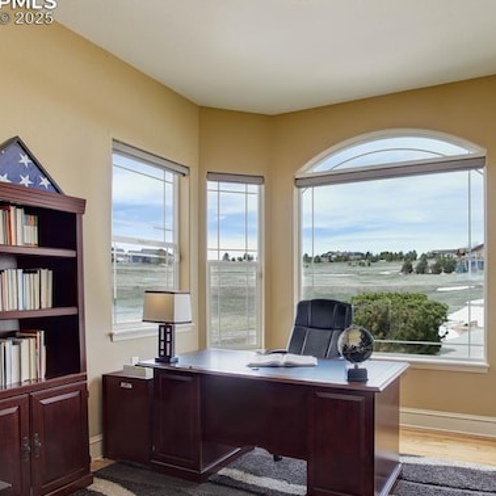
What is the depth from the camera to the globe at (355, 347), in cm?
259.8
